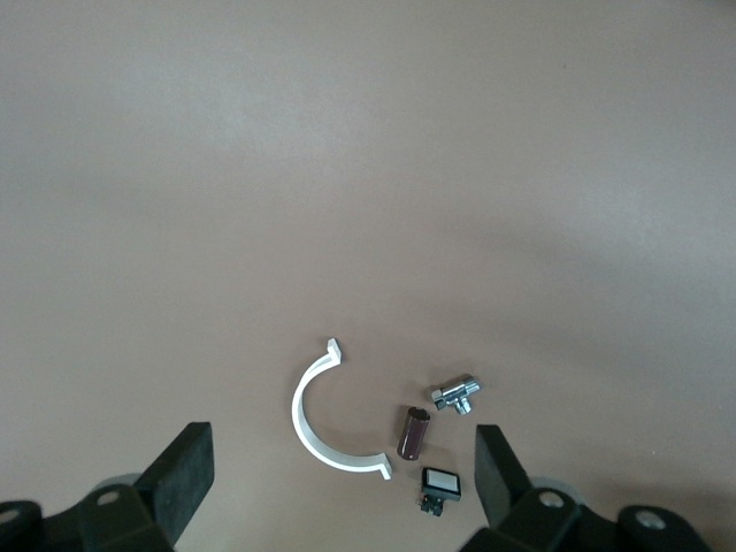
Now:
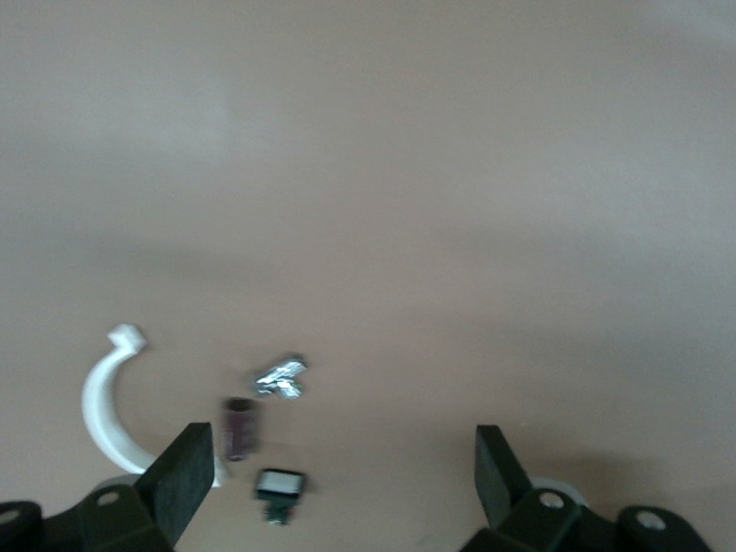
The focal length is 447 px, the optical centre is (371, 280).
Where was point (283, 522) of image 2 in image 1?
[437, 514]
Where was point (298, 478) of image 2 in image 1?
[455, 478]
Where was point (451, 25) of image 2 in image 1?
[651, 121]
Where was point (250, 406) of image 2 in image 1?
[428, 416]
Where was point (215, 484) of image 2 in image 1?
[388, 478]
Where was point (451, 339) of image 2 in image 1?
[605, 375]
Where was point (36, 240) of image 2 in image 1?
[266, 263]
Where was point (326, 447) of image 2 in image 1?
hidden
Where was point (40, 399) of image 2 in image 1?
[245, 393]
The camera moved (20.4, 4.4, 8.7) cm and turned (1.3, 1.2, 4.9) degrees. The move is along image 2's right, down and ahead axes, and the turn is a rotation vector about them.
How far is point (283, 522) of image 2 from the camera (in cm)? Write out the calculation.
Same point in image 1: (437, 514)
Lens distortion: small
Corrected for the turn = (437, 514) rotated by (-1.3, -1.2, -4.9) degrees = (449, 520)
Disparity in x = 449 - 283 = 166 px
Pixels from centre = 449 - 371 = 78 px
Depth = (focal length * move right - pixels from centre * move ahead) / disparity = (447 * 20.4 - 78 * 8.7) / 166 = (9118.8 - 678.6) / 166 = 8440.2 / 166 = 50.8 cm
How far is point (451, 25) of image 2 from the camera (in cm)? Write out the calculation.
Same point in image 1: (651, 121)
Lens distortion: small
Corrected for the turn = (651, 121) rotated by (-1.3, -1.2, -4.9) degrees = (622, 112)
Disparity in x = 622 - 451 = 171 px
Pixels from centre = 622 - 371 = 251 px
Depth = (focal length * move right - pixels from centre * move ahead) / disparity = (447 * 20.4 - 251 * 8.7) / 171 = (9118.8 - 2183.7) / 171 = 6935.1 / 171 = 40.6 cm
